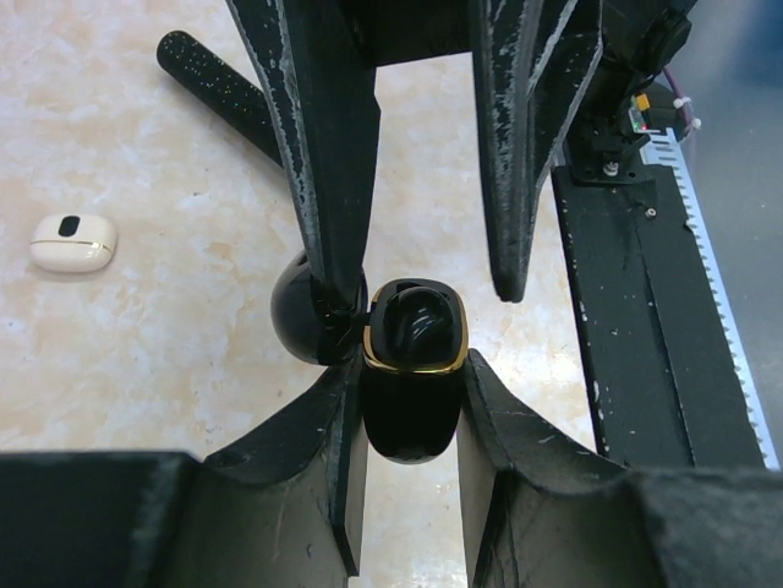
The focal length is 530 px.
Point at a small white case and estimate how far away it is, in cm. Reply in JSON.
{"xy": [74, 241], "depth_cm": 37.1}
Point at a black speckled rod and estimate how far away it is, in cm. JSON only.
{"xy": [214, 86], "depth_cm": 43.7}
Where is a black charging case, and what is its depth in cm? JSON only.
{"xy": [410, 417], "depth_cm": 10.9}
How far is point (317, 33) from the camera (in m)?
0.10
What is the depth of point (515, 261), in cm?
9.5
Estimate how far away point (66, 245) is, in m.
0.37
